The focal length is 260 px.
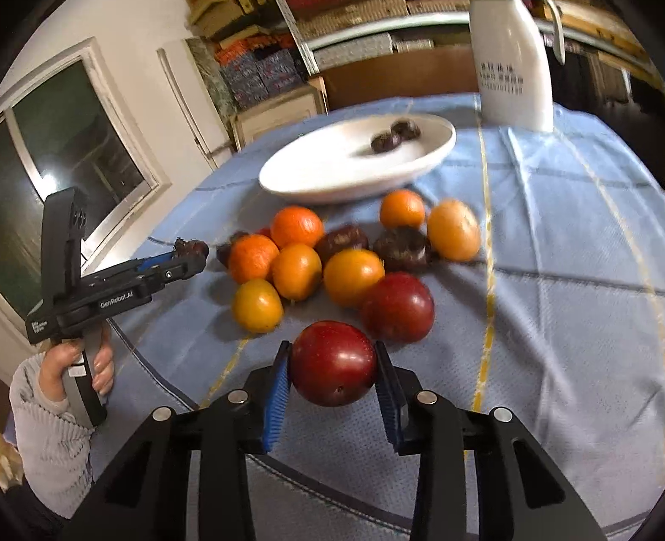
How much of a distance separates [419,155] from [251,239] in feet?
0.741

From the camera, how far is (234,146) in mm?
1476

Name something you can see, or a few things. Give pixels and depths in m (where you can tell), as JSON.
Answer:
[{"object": "red fruit", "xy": [333, 362], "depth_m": 0.096}, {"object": "grey sleeve", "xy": [52, 445]}]

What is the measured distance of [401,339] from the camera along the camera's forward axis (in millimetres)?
128

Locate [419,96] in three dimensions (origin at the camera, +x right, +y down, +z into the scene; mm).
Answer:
(391, -794, 945)

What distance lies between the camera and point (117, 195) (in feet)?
3.261

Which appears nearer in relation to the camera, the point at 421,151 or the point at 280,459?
the point at 280,459

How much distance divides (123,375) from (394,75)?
1335mm

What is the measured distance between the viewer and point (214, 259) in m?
0.286

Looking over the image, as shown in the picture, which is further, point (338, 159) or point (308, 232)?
point (338, 159)

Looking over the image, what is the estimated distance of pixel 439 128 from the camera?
0.939 feet

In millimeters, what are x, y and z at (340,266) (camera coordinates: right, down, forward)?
(5, -2, 158)

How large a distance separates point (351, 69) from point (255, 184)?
39.71 inches

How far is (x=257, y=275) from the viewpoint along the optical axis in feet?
0.617

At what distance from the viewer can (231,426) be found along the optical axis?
0.059 m

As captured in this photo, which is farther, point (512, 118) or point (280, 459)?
point (512, 118)

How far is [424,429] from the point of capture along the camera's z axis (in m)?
0.063

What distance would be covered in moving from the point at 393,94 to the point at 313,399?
127.5cm
